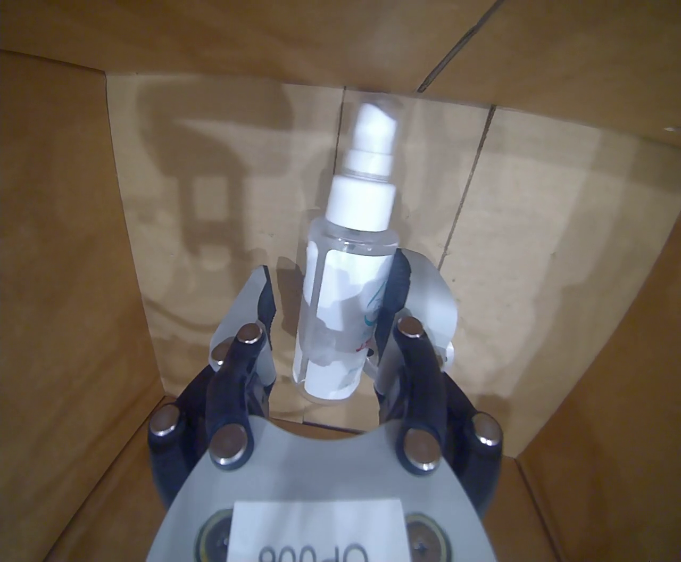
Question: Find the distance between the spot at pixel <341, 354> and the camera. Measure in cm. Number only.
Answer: 11.5

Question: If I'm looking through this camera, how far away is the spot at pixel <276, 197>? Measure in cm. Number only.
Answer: 12.8

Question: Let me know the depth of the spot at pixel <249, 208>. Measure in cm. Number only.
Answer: 13.2

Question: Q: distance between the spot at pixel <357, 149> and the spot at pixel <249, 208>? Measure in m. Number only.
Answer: 0.066

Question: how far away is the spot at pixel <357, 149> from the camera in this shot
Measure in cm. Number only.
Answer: 9.4

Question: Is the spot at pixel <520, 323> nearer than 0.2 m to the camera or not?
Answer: Yes.

